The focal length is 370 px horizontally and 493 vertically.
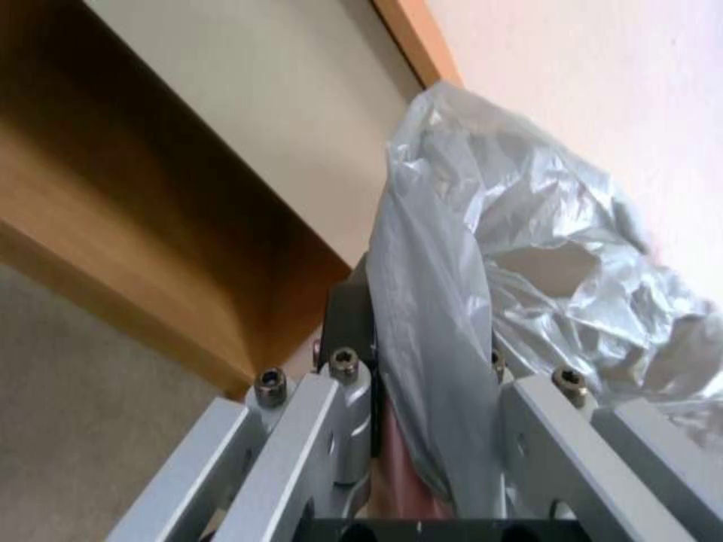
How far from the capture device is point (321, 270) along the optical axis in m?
0.529

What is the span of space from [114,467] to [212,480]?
42.8 centimetres

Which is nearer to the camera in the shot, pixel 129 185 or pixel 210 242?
pixel 129 185

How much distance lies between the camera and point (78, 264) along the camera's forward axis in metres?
0.383

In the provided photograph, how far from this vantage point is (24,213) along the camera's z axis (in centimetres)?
36.2

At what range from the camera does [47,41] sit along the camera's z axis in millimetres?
449

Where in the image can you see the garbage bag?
[527,249]

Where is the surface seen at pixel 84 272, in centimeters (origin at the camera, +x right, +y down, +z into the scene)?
(-29.5, 0.1, 38.6)

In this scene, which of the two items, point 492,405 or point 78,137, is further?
point 78,137

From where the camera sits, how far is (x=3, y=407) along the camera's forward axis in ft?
1.140

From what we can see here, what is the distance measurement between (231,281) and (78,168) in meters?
0.207

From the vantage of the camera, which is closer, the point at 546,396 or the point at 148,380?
the point at 546,396

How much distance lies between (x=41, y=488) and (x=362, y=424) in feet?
1.359

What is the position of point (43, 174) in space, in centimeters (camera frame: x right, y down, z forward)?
(-34.2, -7.8, 38.9)

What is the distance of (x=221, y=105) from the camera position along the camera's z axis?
0.295 metres

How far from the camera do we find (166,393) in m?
0.471

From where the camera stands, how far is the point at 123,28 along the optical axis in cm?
26.1

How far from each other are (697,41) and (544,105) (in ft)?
0.833
